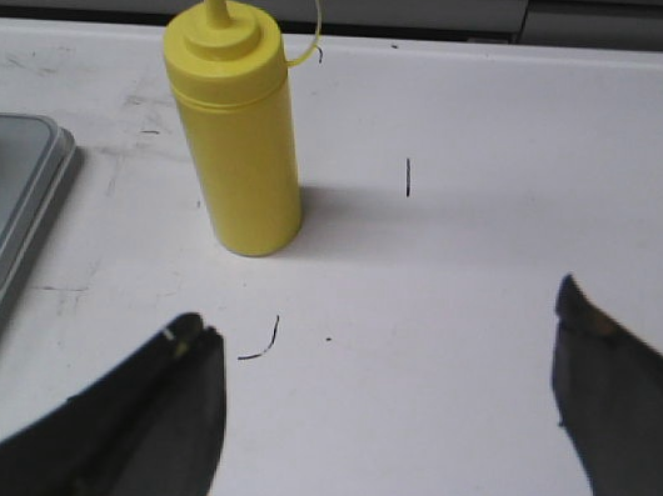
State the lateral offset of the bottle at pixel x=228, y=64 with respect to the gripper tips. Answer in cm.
Best guess: 7.5cm to the left.
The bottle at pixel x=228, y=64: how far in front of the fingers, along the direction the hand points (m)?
Something like 0.203m.
